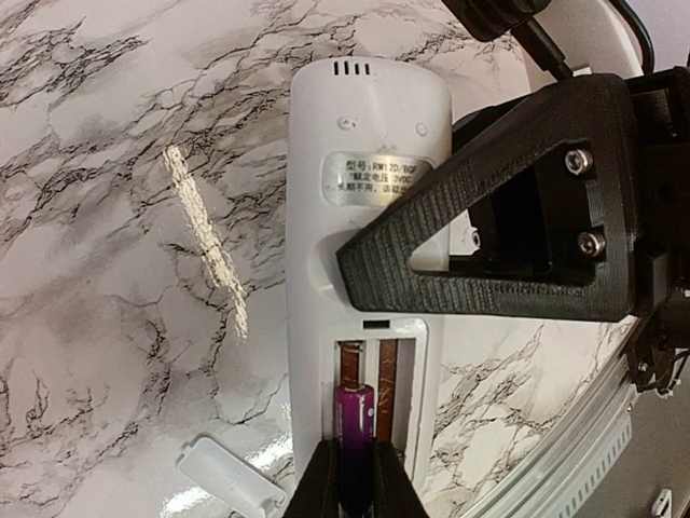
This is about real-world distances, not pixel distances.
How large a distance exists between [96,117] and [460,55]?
10.65 inches

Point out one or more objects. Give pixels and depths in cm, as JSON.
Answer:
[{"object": "small white battery cover", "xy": [229, 486], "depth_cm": 16.6}, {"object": "dark purple battery", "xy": [356, 416], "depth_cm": 8.6}, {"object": "white remote control", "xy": [361, 216], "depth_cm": 8.3}]

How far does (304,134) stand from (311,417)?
0.073m

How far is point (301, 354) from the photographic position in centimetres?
9.1

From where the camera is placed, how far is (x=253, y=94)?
0.194m

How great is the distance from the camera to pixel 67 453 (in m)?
0.137

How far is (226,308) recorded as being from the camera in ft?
0.586

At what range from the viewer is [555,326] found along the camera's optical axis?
0.261 meters

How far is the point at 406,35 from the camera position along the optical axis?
24.1 cm

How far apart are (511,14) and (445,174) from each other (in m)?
0.061

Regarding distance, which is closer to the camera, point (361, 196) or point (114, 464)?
point (361, 196)

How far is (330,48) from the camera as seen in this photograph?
216mm

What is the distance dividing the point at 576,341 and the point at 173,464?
313 millimetres

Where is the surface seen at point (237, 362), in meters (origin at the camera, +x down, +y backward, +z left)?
(0.049, -0.177, 0.059)

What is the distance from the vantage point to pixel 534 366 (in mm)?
248

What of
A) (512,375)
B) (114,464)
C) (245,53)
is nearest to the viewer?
(114,464)

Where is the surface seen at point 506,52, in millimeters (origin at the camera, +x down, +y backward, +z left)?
(-202, -282, -146)

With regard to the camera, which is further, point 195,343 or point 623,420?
point 623,420
